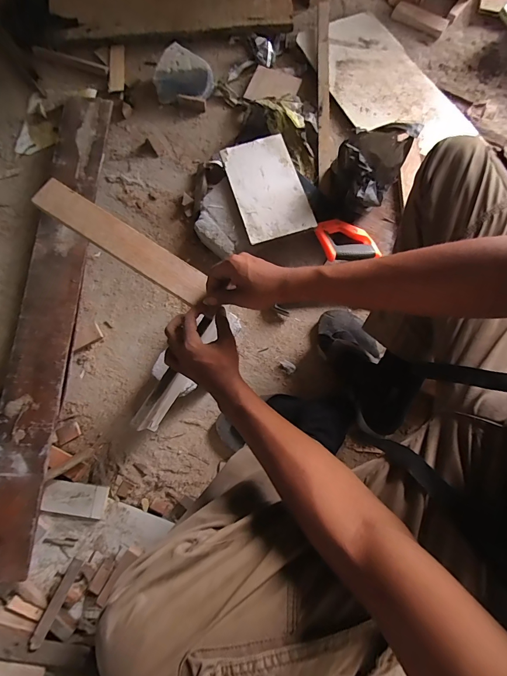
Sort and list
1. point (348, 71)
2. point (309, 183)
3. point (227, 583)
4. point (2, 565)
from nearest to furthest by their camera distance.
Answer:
point (227, 583) → point (2, 565) → point (309, 183) → point (348, 71)

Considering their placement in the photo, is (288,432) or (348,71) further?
(348,71)

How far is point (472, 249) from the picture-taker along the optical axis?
1.036 ft

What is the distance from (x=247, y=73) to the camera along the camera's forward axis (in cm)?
88.8

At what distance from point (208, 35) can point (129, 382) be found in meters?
0.975

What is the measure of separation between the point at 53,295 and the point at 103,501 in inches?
17.26

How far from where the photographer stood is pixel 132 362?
2.362ft

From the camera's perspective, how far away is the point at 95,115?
825 mm

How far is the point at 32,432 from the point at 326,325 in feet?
2.069

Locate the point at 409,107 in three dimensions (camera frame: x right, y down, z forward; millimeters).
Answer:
(409, -605, 862)

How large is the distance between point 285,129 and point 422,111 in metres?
0.379

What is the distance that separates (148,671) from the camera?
0.267m

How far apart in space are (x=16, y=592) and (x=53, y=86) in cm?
118.8

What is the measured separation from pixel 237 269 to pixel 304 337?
1.131 ft

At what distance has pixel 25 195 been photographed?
80.9cm

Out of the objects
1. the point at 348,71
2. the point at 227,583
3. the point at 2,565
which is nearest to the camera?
the point at 227,583

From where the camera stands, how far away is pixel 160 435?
68.7cm

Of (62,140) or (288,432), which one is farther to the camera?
(62,140)

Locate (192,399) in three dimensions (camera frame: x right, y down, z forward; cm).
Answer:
(-13.0, 13.0, 70.3)

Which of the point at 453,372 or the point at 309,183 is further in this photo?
the point at 309,183

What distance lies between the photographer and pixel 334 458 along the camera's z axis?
0.359 meters

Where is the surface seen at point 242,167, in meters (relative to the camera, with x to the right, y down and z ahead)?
(-0.024, -0.382, 0.737)

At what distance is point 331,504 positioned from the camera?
11.91 inches
